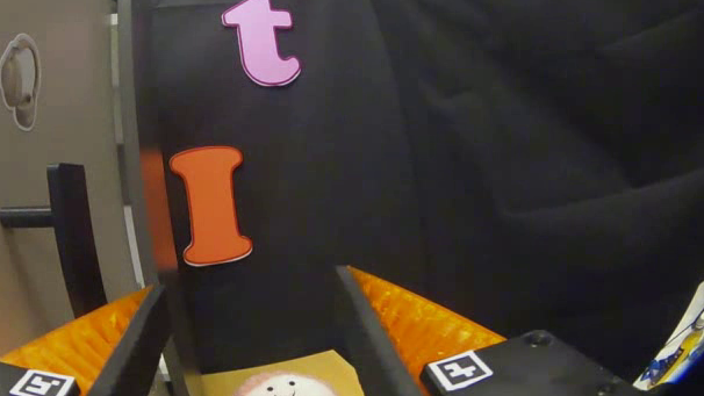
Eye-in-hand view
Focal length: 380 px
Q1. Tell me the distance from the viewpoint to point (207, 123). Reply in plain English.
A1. I'd estimate 81.9 cm.

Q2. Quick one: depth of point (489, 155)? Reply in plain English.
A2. Depth: 85.1 cm.

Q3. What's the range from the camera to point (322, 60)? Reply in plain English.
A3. About 93.3 cm.

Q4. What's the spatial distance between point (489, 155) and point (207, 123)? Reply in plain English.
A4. The distance is about 69.0 cm.

